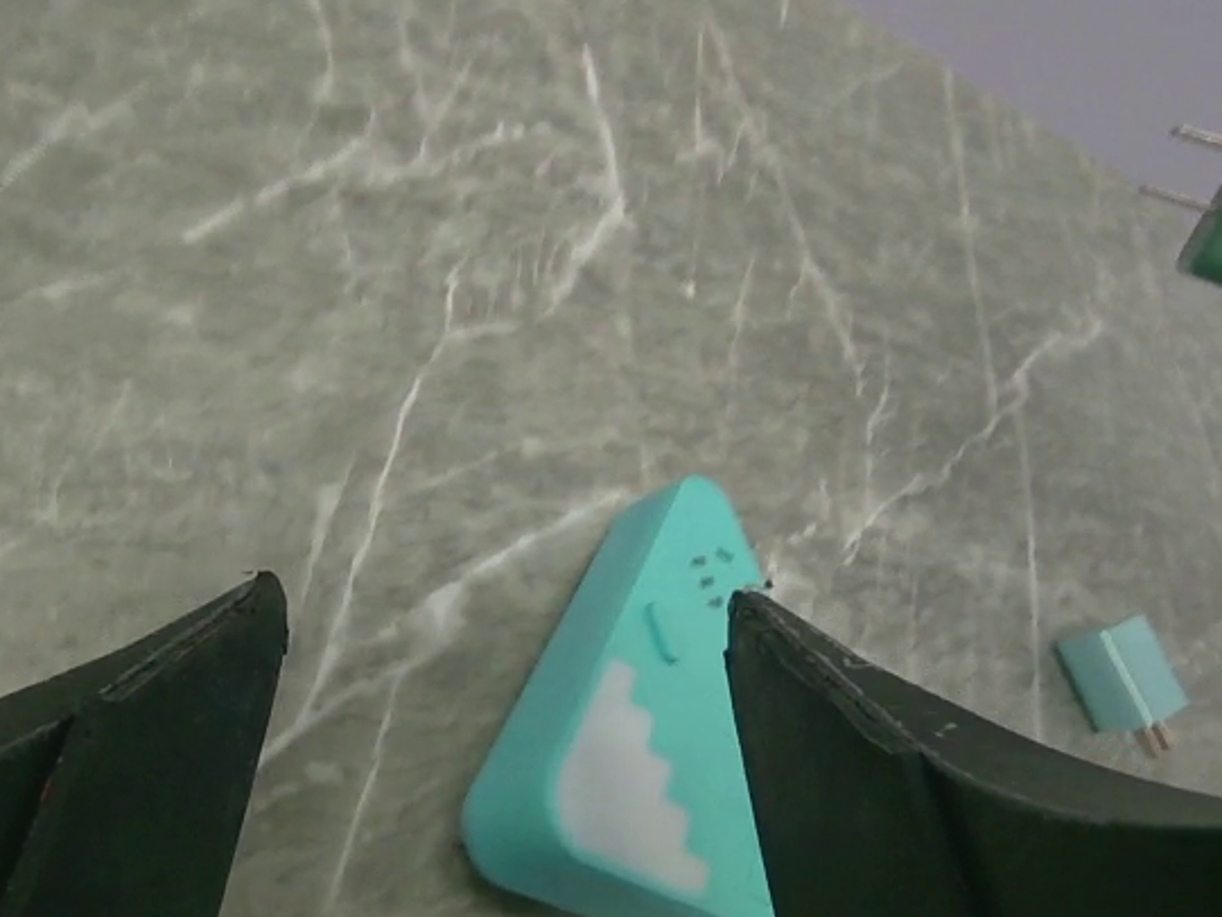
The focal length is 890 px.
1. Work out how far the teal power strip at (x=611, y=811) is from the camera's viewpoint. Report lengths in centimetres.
Approximately 20 cm.
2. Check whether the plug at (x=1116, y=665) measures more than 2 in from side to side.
No.
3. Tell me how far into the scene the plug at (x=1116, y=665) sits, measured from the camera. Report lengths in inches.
Approximately 15 in.
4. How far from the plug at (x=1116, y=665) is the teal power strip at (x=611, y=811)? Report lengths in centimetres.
Approximately 29 cm.
